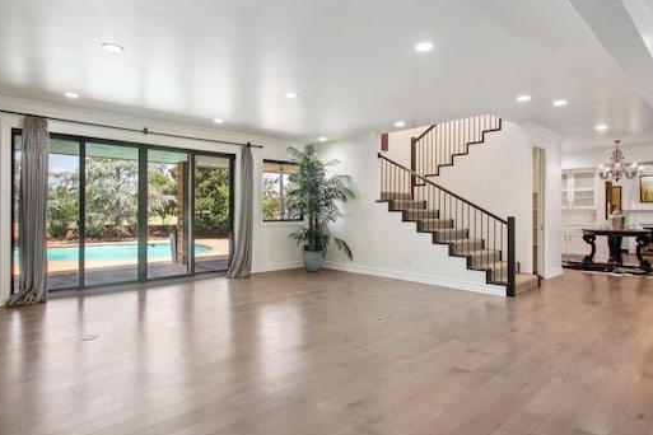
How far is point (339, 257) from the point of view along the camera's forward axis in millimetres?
8386

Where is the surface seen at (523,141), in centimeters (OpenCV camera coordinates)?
(327, -127, 682)

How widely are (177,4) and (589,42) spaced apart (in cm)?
330

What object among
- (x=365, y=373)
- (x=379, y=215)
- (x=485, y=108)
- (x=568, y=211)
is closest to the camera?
(x=365, y=373)

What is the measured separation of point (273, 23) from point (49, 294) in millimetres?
4831

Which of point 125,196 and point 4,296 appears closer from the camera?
point 4,296

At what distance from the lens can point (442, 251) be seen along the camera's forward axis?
670cm

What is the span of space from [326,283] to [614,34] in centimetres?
512

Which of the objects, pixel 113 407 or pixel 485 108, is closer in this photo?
pixel 113 407

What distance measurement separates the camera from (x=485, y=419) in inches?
97.3

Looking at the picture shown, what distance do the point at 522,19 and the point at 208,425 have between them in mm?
3462

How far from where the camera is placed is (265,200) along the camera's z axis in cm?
803

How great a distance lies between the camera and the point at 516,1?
2722mm

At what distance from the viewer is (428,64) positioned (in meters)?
3.92

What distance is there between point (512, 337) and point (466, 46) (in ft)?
9.06

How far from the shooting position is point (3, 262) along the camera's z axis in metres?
4.96

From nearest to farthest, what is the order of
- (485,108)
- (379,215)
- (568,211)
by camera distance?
(485,108) → (379,215) → (568,211)

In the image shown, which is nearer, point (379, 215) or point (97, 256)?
point (97, 256)

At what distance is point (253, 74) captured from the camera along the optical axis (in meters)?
4.15

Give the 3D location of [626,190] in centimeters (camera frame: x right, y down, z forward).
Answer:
(802, -75, 1115)

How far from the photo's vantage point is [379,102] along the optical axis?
5.37m

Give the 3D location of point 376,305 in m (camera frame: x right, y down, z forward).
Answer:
(0.63, 1.13, 5.22)

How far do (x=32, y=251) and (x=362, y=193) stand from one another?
545 centimetres
